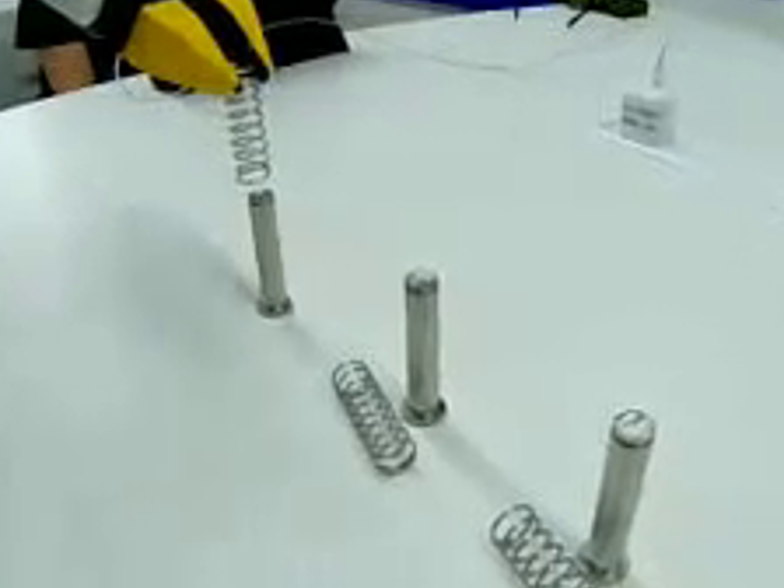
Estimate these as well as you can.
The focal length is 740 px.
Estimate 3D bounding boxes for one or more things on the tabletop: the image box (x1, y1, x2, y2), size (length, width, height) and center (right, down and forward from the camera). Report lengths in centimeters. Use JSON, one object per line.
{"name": "metal pin", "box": [581, 410, 654, 584], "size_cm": [1.3, 0.9, 5.8], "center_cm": [6.2, 5.9, 19.0]}

